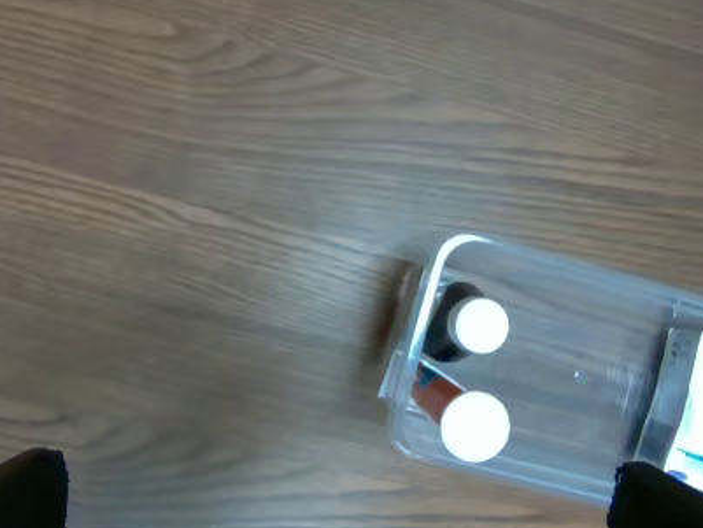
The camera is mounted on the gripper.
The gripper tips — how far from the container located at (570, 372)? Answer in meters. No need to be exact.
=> Around 0.38 meters
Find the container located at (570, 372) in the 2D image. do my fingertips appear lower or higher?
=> Lower
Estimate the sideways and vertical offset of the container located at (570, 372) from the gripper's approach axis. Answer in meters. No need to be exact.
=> Right by 0.18 meters, then down by 0.18 meters
